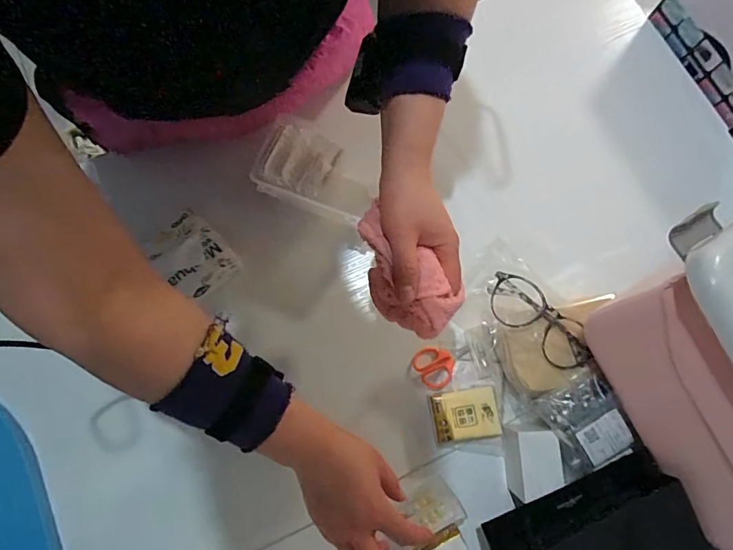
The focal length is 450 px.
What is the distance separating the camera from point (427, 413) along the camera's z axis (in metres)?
0.533

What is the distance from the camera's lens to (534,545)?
454mm

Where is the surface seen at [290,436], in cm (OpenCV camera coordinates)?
(-6.8, 14.4, 40.2)

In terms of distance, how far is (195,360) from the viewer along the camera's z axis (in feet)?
1.141

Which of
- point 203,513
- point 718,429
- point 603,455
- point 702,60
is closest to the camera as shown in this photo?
point 718,429

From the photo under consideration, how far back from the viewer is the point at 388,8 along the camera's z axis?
0.410 metres

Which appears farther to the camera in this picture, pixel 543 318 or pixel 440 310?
pixel 543 318

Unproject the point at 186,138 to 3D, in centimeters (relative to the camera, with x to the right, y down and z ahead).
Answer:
(-21.9, -16.6, 54.6)

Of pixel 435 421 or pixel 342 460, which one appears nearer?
pixel 342 460

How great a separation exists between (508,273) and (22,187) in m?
0.417

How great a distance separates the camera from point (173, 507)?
0.511m

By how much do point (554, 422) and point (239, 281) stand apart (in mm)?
399

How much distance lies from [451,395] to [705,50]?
598mm

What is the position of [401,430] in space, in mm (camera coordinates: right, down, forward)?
(41, 183, 531)

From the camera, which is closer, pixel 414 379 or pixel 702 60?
pixel 414 379

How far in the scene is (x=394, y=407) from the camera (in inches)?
21.17

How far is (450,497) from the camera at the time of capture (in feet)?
1.584

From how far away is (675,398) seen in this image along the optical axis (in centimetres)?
39.3

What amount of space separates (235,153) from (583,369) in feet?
1.545

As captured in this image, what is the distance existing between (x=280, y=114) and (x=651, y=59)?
0.564 meters

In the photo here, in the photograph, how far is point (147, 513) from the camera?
20.33 inches

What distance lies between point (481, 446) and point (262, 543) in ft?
0.881

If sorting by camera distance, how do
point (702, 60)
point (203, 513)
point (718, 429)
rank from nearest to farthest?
point (718, 429), point (203, 513), point (702, 60)
